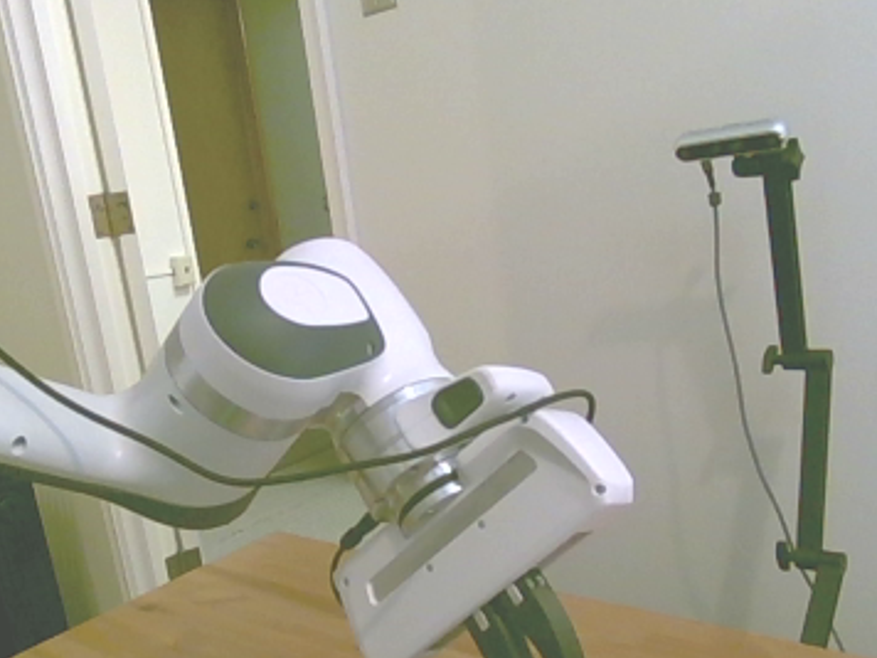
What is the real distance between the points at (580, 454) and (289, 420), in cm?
16.0
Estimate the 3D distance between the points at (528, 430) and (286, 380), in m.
0.132
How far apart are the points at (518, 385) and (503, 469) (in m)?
0.047
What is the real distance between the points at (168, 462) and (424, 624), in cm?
17.6
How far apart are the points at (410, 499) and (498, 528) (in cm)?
5.7
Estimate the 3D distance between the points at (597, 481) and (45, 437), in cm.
29.9
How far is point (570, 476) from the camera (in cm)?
50.8
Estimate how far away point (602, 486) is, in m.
0.499
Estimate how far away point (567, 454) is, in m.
0.507
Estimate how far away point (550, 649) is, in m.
0.521
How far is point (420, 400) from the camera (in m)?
0.551
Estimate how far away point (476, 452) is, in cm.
53.7
